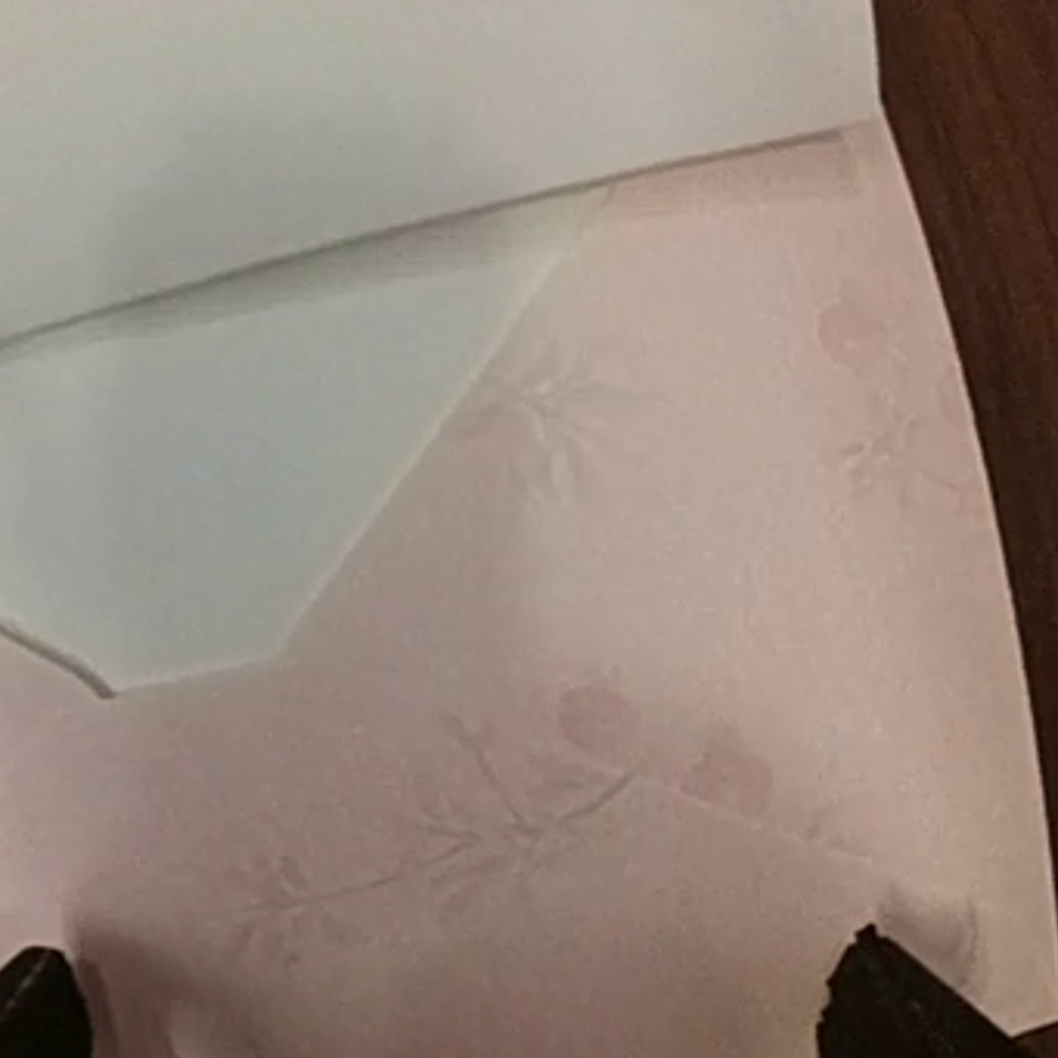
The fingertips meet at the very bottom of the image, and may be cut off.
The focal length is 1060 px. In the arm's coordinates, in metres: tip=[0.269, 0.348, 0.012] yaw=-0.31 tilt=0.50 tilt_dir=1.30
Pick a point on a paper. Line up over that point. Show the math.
Paper: at (476, 892)
Going straight down, the gripper lands at: (458, 1003)
Error right in the image ≈ 0.001 m
Error up in the image ≈ 0.012 m
Image right, in the arm's axes = (cos(yaw), sin(yaw)) = (cos(-0.31), sin(-0.31)) = (0.952, -0.305)
Image up, in the arm's axes = (-sin(yaw), cos(yaw)) = (0.305, 0.952)
Move = error right × image right + error up × image up = 0.001 × (0.952, -0.305) + 0.012 × (0.305, 0.952) = (0.005, 0.011) m
Goal = tip + move = (0.269, 0.348) + (0.005, 0.011) = (0.274, 0.359) m
Length of the move = √(0.005² + 0.011²) = 0.012 m
Lined up before moving (within 0.02 m)? 0.012 < 0.02, so yes
